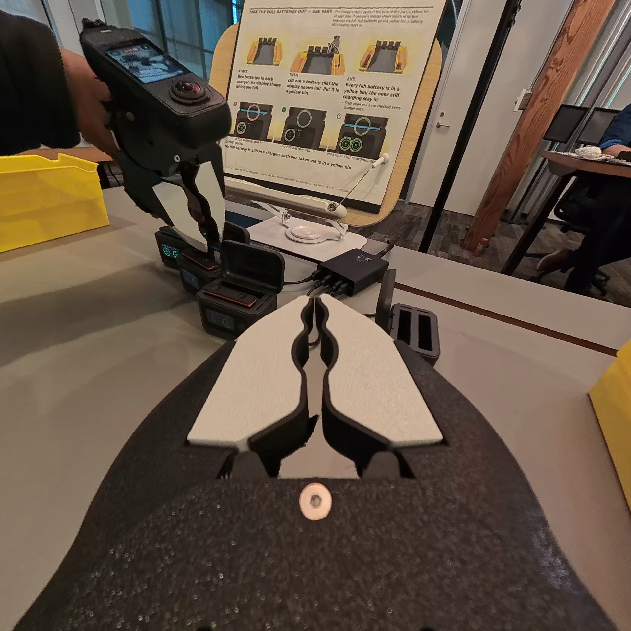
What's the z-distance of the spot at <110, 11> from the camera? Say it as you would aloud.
Two thousand eight hundred fifty-three millimetres
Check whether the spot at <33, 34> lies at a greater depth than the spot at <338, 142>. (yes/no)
No
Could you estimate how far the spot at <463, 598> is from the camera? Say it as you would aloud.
Thirty-nine millimetres
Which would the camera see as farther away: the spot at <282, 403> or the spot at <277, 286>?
The spot at <277, 286>
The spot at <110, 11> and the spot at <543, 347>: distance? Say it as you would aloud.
Four thousand eight hundred sixty millimetres
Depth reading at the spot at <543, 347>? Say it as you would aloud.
Three hundred thirty-six millimetres
